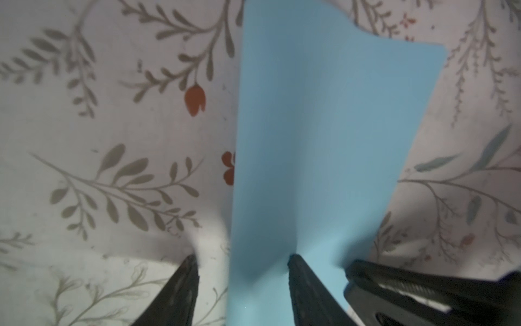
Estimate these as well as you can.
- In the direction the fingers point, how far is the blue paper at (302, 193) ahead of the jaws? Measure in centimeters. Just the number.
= 1.3
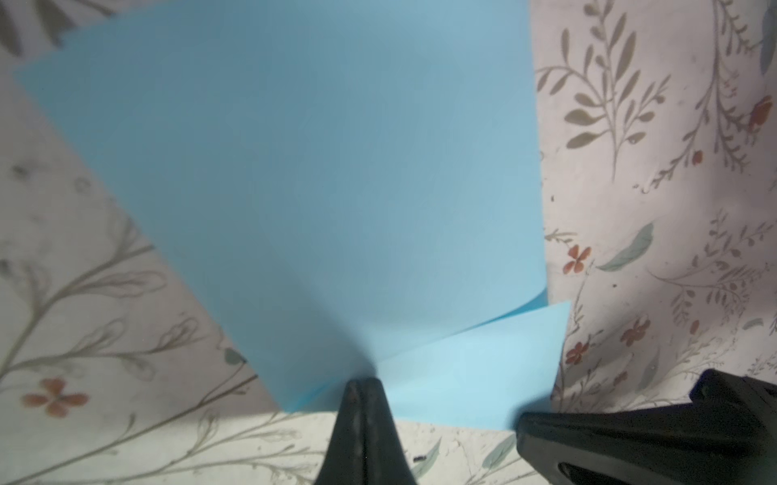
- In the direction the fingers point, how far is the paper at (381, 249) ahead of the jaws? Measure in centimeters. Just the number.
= 0.9
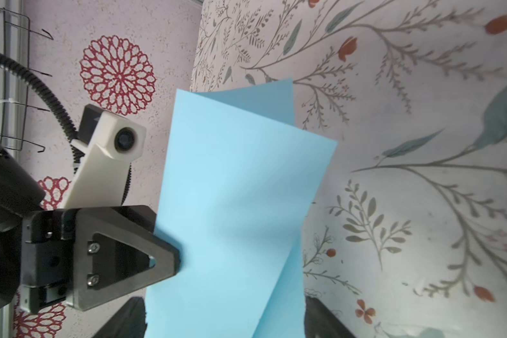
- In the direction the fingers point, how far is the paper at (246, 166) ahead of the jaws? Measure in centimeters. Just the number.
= 3.8
